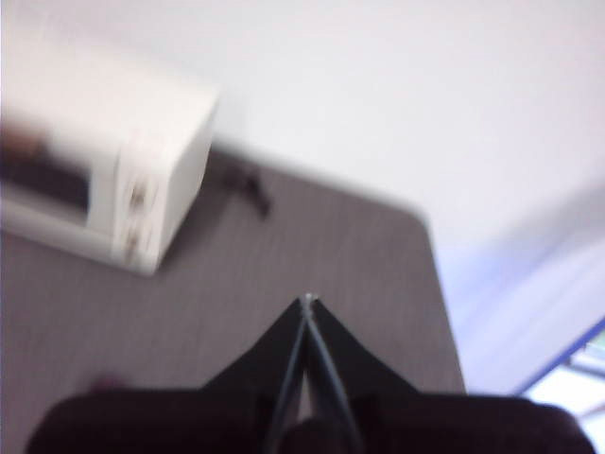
Question: Point (419,87) further away than point (181,117)? Yes or no?
Answer: Yes.

Question: I want to know how far the oven @ (103,179) is from the camera.
Answer: 21.2 in.

Question: Going by depth from the camera, is point (185,116) the nearer one relative to point (67,121)? Yes or no?
Answer: No.

Question: how far between the oven @ (103,179) and point (328,214)
Answer: 18.1 in.

Question: Is point (585,254) set back farther from the camera than point (328,214)? Yes or no?
Answer: Yes.

